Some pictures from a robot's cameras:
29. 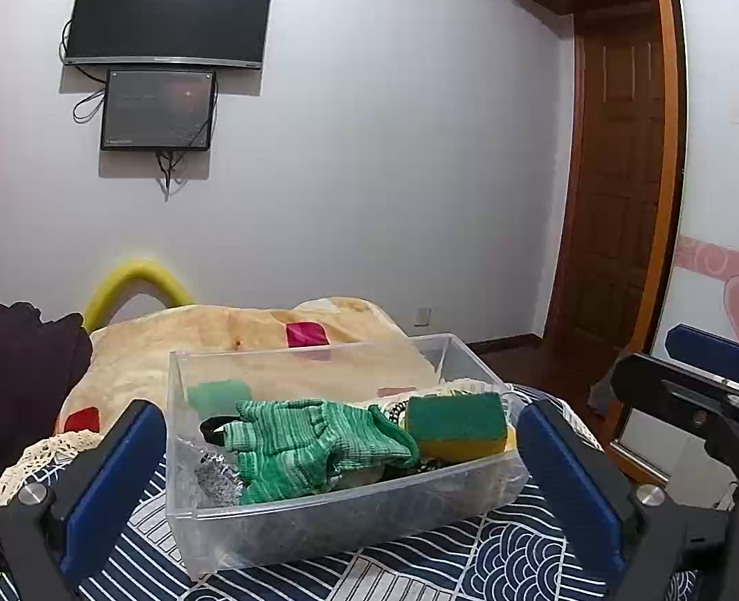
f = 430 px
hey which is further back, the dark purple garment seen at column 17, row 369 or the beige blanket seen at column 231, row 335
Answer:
The beige blanket
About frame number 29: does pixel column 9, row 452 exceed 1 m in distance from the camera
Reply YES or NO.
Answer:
NO
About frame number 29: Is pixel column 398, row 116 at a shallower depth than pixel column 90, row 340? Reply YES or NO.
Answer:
NO
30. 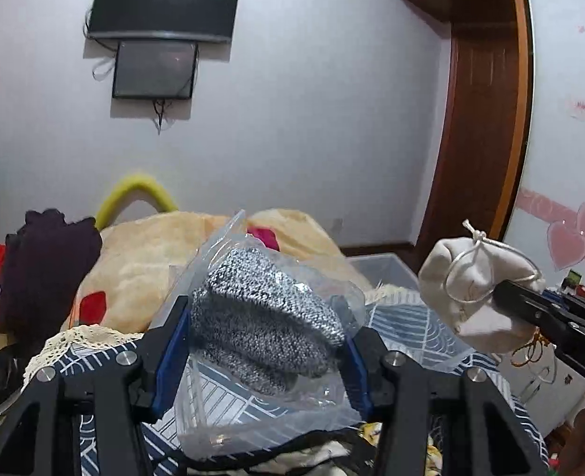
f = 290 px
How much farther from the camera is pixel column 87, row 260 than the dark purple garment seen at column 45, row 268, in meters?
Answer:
Approximately 0.106 m
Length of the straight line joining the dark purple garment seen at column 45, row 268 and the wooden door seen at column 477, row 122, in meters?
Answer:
Approximately 2.489 m
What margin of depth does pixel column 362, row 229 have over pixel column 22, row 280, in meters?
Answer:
Approximately 1.742 m
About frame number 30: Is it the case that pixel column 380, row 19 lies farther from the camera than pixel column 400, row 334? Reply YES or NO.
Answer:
YES
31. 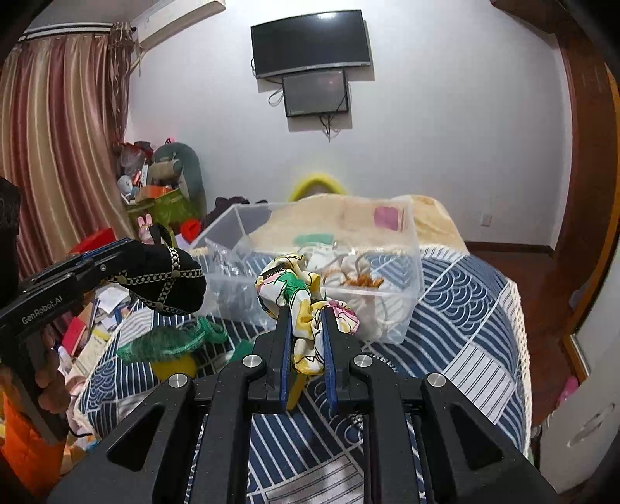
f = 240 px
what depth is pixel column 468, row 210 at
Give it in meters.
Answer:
Approximately 1.420 m
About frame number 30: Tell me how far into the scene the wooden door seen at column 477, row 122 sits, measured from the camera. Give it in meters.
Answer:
Approximately 1.712 m
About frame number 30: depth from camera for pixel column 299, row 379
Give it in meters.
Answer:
Approximately 0.106 m
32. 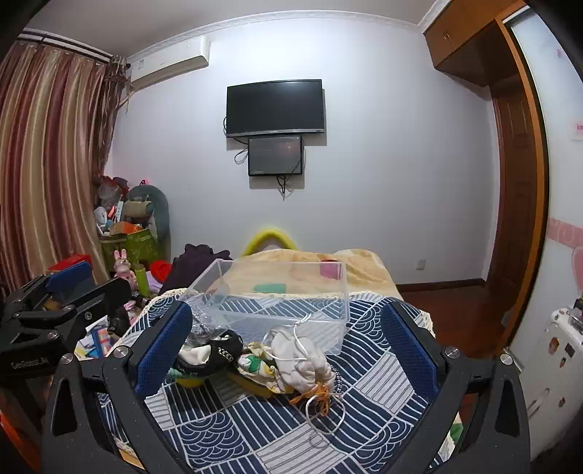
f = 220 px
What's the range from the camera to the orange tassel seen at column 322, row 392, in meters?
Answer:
Approximately 0.191 m
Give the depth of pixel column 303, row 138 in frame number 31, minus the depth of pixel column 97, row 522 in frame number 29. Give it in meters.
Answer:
1.380 m
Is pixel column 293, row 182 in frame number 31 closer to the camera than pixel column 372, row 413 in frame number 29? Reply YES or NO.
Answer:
NO
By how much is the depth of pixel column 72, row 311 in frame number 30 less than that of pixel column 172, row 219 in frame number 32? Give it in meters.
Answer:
1.347 m
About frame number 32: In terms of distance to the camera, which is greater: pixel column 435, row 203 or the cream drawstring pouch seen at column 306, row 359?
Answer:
Pixel column 435, row 203
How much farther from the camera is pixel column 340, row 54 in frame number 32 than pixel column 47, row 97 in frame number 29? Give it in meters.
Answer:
0.252 m
